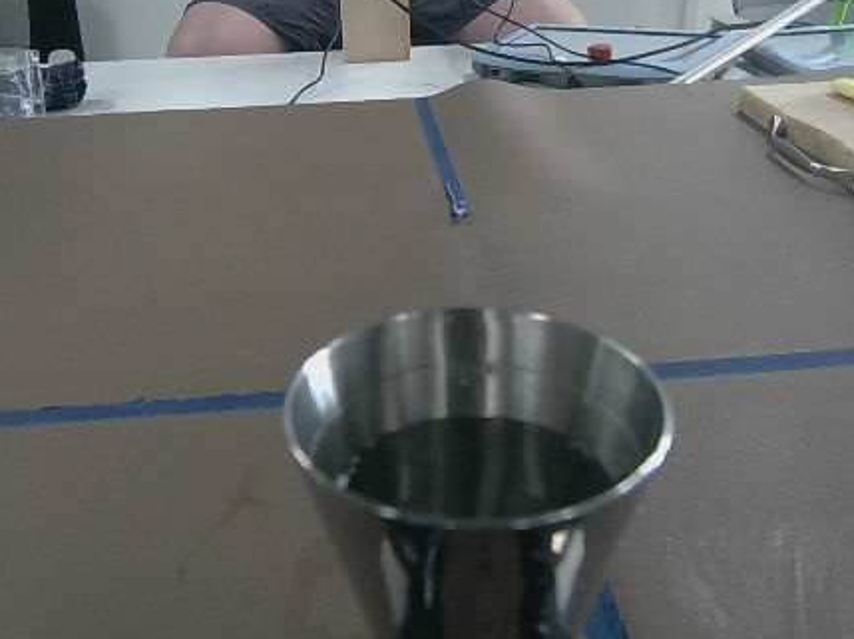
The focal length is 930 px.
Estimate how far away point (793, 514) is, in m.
0.26
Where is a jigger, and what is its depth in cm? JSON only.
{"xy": [476, 448], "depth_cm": 13.5}
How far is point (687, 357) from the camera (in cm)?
34.5
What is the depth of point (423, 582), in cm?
10.8
